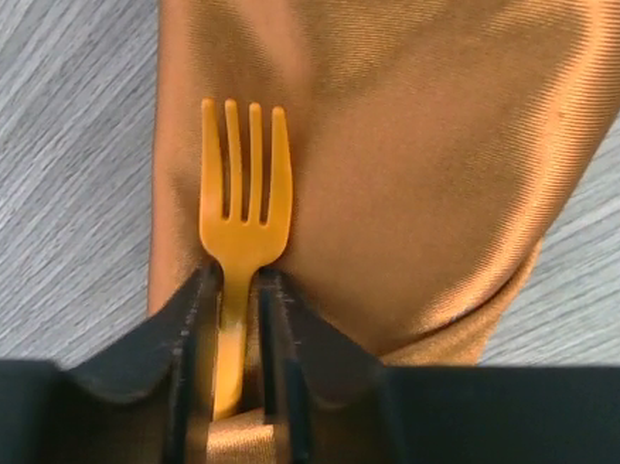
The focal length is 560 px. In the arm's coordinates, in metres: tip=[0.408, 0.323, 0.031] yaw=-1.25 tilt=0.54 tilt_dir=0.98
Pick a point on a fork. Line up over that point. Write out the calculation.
Fork: pixel (245, 241)
Where the gripper would land: (239, 286)
Gap right in the image ≈ 0.004 m
Gap up in the image ≈ 0.018 m
Image right, in the arm's axes = (cos(yaw), sin(yaw)) = (cos(-1.25), sin(-1.25)) = (0.315, -0.949)
Image up, in the arm's axes = (-sin(yaw), cos(yaw)) = (0.949, 0.315)
Move = gap right × image right + gap up × image up = 0.004 × (0.315, -0.949) + 0.018 × (0.949, 0.315) = (0.018, 0.002) m
Target = tip + move = (0.408, 0.323) + (0.018, 0.002) = (0.426, 0.325) m
Length of the move = √(0.018² + 0.002²) = 0.018 m
Lined up already (within 0.02 m)? 0.018 < 0.02, so yes
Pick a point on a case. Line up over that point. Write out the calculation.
Case: pixel (418, 94)
Where the gripper would land: (239, 286)
Gap right in the image ≈ 0.039 m
Gap up in the image ≈ 0.057 m
Image right, in the arm's axes = (cos(yaw), sin(yaw)) = (cos(-1.25), sin(-1.25)) = (0.315, -0.949)
Image up, in the arm's axes = (-sin(yaw), cos(yaw)) = (0.949, 0.315)
Move = gap right × image right + gap up × image up = 0.039 × (0.315, -0.949) + 0.057 × (0.949, 0.315) = (0.066, -0.019) m
Target = tip + move = (0.408, 0.323) + (0.066, -0.019) = (0.474, 0.304) m
Length of the move = √(0.066² + (-0.019)²) = 0.069 m
Lined up already (within 0.02 m)? 0.069 ≥ 0.02, so no
